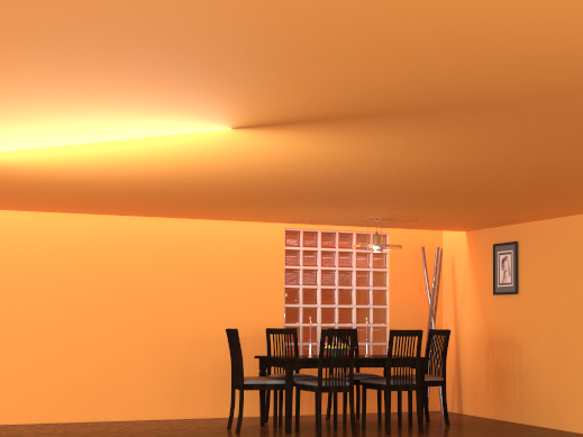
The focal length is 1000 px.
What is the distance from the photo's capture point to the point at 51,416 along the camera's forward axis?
8211mm

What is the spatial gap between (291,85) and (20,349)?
17.3 feet

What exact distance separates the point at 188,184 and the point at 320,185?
0.84m

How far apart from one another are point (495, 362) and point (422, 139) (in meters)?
4.58

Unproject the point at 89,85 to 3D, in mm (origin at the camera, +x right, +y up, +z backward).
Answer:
(-741, 484, -3688)

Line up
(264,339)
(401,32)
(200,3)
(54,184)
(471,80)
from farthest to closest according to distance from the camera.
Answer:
(264,339), (54,184), (471,80), (401,32), (200,3)

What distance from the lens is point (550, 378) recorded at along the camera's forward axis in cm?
807

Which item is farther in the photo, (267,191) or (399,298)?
(399,298)

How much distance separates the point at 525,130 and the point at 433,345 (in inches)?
201

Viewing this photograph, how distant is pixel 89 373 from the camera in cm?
836

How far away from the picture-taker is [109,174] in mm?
5894

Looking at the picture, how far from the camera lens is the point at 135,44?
3.14 metres

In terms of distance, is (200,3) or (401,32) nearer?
(200,3)

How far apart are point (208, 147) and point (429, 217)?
354 centimetres

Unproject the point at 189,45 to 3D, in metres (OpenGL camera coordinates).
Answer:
(-0.32, 0.54, -3.15)

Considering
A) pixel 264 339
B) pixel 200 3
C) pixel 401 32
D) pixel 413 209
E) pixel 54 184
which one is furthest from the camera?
pixel 264 339

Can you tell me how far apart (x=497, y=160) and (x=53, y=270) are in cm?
440

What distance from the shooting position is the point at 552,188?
634cm

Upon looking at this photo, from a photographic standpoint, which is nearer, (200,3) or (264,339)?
(200,3)

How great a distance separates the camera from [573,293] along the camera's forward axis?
787 cm

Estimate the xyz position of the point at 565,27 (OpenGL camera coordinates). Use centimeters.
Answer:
(80, 55, -293)

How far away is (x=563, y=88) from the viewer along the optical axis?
3668 mm

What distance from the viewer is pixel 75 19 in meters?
2.89
